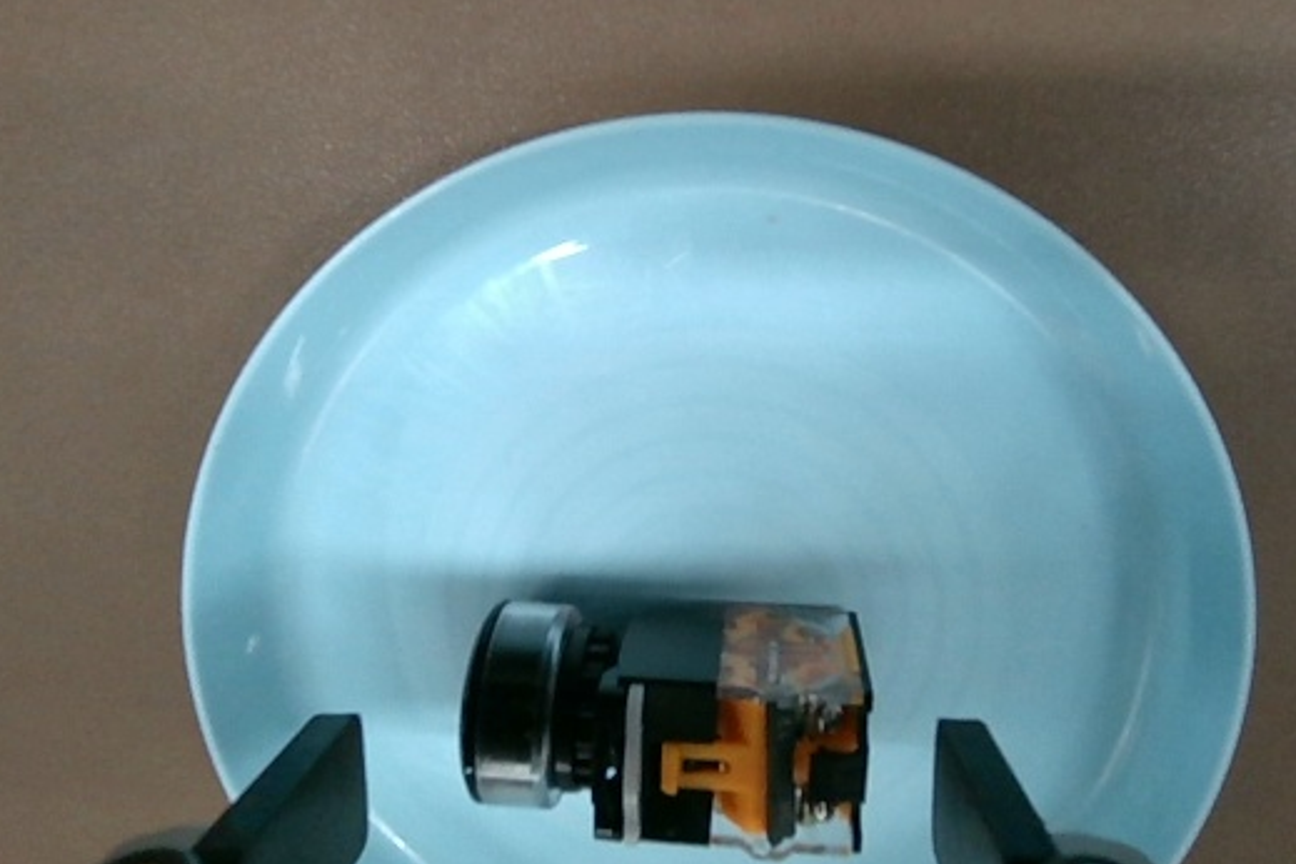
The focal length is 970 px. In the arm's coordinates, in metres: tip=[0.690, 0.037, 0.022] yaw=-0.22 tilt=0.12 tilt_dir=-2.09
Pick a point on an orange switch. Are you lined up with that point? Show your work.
Orange switch: at (695, 727)
Where the gripper would land: (648, 771)
Gap right in the image: about 0.008 m
Gap up in the image: about 0.014 m
Image right, in the arm's axes = (cos(yaw), sin(yaw)) = (cos(-0.22), sin(-0.22)) = (0.976, -0.218)
Image up, in the arm's axes = (-sin(yaw), cos(yaw)) = (0.218, 0.976)
Move = gap right * image right + gap up * image up = 0.008 * (0.976, -0.218) + 0.014 * (0.218, 0.976) = (0.011, 0.012) m
New position = tip + move = (0.690, 0.037) + (0.011, 0.012) = (0.701, 0.049) m
Distance to move = sqrt(0.011^2 + 0.012^2) = 0.016 m
Lined up (within 0.02 m)? 0.016 < 0.02, so yes
